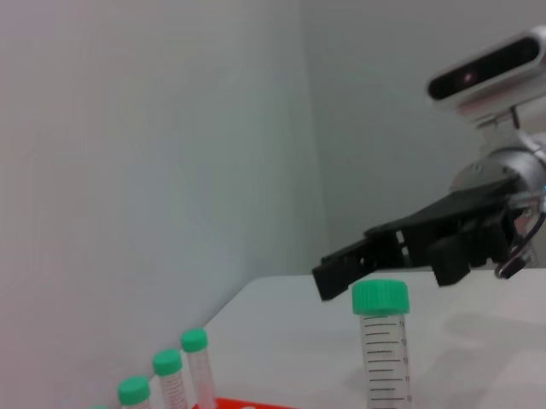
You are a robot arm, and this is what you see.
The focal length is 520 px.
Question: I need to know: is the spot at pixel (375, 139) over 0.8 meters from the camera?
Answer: yes

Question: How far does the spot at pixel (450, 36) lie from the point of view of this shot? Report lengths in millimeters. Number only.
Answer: 911

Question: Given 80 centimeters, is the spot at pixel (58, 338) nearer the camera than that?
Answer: yes

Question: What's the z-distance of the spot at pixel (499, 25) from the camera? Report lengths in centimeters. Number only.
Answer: 87.7

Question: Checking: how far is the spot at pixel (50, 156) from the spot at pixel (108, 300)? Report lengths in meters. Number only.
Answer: 0.161

